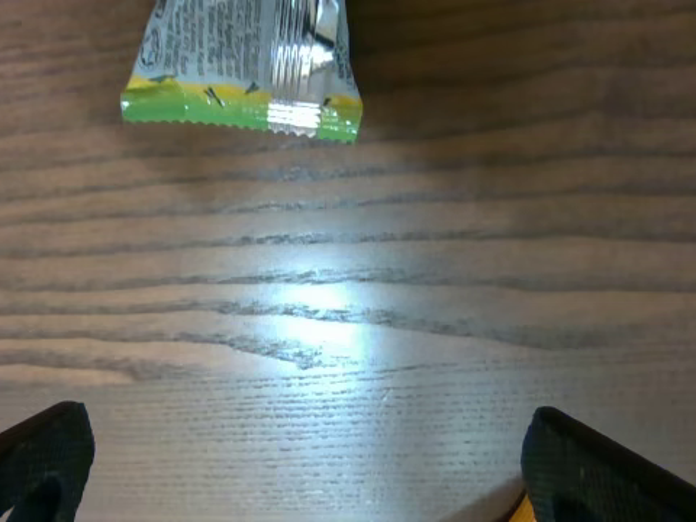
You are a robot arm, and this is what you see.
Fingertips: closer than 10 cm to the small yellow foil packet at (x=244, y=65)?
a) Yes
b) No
a
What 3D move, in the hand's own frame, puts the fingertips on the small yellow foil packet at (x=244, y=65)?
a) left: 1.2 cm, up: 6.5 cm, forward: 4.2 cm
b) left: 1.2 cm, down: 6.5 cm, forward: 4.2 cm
a
